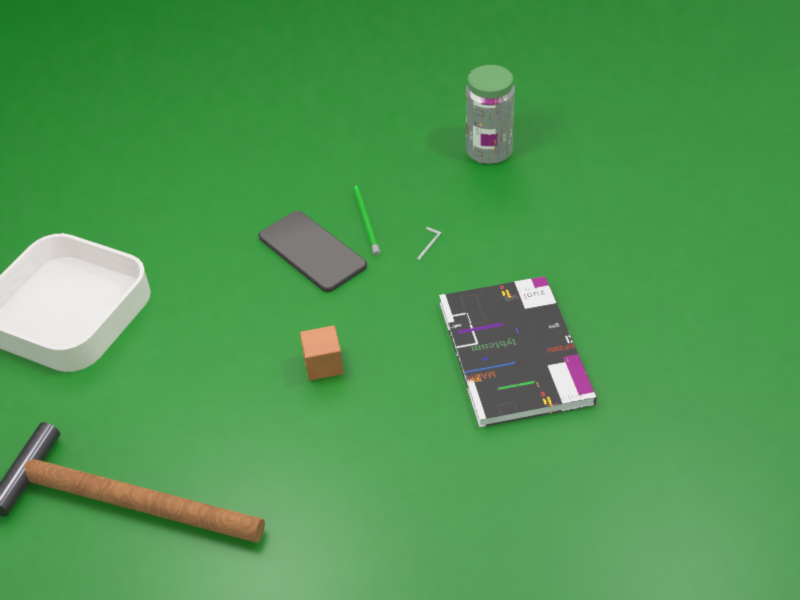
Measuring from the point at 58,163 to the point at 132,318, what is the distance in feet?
1.16

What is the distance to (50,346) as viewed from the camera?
51.35 inches

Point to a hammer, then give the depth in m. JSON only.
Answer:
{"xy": [114, 491], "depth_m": 1.177}

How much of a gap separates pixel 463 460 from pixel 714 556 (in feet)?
0.92

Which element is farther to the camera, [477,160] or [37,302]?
[477,160]

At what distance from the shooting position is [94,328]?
4.335 feet

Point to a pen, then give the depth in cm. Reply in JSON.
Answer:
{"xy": [366, 221], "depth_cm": 147.9}

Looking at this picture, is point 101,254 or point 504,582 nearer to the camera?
point 504,582

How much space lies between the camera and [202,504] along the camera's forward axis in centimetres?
116.2

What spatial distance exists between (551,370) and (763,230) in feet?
1.26

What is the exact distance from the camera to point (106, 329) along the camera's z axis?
4.390 ft

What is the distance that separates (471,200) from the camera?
4.962 feet

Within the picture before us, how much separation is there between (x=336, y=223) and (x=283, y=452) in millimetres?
379

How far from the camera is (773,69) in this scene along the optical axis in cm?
169.2

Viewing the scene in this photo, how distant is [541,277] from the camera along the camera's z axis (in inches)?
54.47

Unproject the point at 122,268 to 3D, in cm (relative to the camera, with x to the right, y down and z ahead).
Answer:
(-35.9, -4.1, 143.0)

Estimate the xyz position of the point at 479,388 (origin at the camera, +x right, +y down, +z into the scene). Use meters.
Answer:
(0.091, 0.101, 1.265)

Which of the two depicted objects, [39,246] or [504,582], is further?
[39,246]

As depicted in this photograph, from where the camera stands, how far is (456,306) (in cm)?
135.5
